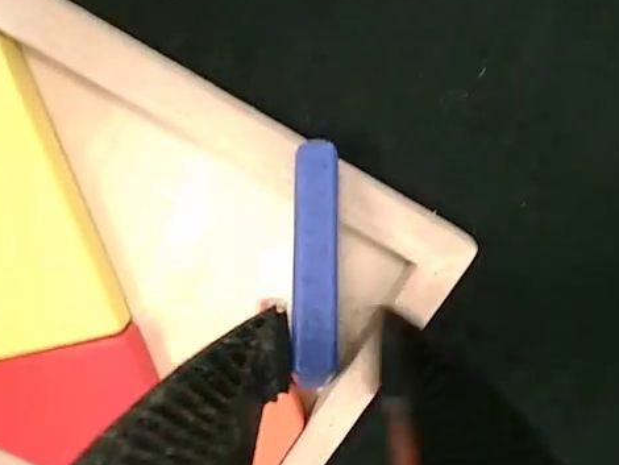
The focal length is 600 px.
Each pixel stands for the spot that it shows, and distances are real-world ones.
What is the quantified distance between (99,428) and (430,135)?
0.380 feet

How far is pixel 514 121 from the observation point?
137mm

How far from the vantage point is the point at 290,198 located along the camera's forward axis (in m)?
0.144

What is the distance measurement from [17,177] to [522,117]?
116 millimetres

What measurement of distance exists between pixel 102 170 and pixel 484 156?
9.0 centimetres

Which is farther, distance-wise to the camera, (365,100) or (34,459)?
(34,459)

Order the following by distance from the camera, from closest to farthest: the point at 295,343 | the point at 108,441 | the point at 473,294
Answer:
the point at 108,441 < the point at 295,343 < the point at 473,294

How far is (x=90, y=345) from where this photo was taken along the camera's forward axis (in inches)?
6.02

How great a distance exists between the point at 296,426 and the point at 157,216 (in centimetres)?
6.6

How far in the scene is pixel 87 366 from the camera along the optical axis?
15.5 cm

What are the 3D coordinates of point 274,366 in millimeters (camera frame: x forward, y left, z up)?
(120, 7, -27)

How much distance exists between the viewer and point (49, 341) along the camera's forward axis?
153mm

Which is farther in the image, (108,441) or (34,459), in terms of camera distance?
(34,459)

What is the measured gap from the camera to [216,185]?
14.3cm

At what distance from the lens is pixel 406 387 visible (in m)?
0.105

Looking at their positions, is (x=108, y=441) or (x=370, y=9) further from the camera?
(x=370, y=9)

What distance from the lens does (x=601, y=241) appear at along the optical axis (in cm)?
14.5

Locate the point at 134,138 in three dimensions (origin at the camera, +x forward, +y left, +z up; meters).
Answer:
(0.141, 0.040, 0.022)

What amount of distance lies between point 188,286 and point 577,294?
0.099 metres

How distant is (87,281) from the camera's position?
14.8 centimetres

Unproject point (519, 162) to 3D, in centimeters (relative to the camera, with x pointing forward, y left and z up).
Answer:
(14.0, -5.0, 1.6)

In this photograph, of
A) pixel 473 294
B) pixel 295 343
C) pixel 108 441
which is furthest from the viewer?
pixel 473 294
